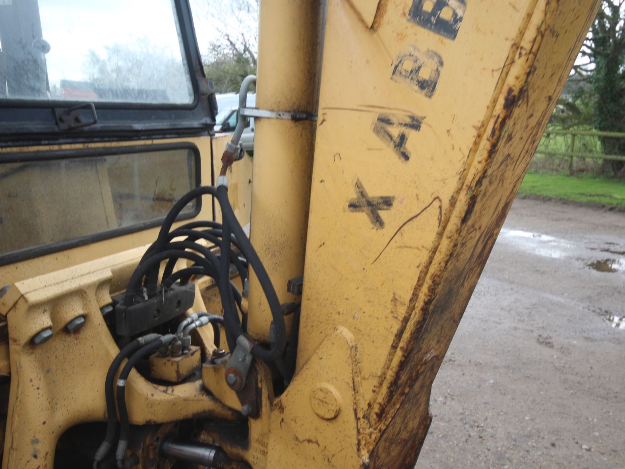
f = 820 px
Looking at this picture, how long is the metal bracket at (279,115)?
0.2 m or so.
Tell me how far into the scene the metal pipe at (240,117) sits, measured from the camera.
Roughly 1.9 m.
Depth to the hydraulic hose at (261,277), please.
That's 1.8 m.
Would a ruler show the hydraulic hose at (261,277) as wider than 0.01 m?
yes
